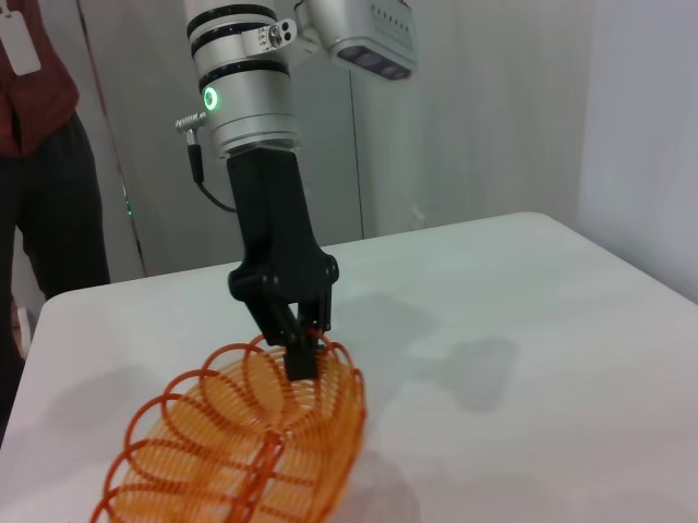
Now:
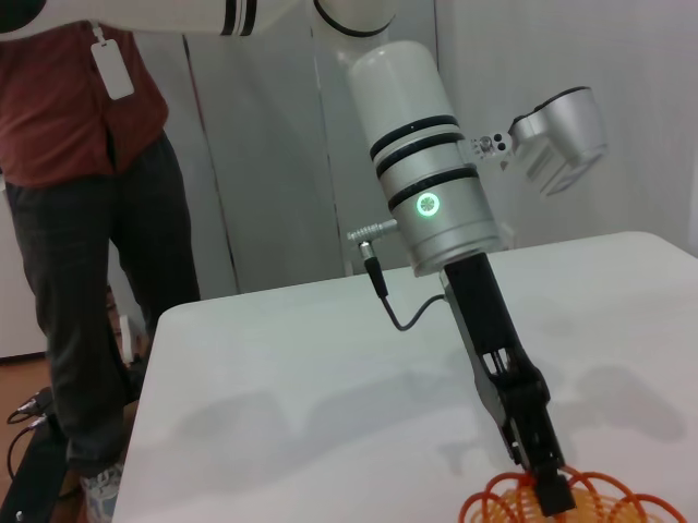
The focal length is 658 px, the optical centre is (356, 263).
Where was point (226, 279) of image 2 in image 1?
[133, 267]
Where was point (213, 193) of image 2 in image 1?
[117, 177]
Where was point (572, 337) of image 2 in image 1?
[462, 314]
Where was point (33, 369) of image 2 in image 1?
out of view
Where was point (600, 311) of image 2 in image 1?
[490, 288]
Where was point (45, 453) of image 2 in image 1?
out of view
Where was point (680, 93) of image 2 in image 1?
[569, 78]
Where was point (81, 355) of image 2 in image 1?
out of view
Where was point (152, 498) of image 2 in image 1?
[24, 493]
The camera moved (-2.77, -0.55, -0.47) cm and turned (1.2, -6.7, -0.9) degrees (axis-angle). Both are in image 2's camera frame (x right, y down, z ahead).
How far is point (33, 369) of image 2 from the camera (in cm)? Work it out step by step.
Same point in image 1: out of view, so can't triangulate
Depth by eye ≈ 218.1 cm
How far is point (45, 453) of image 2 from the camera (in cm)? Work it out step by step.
Same point in image 1: out of view, so can't triangulate
Depth by eye ≈ 158.8 cm
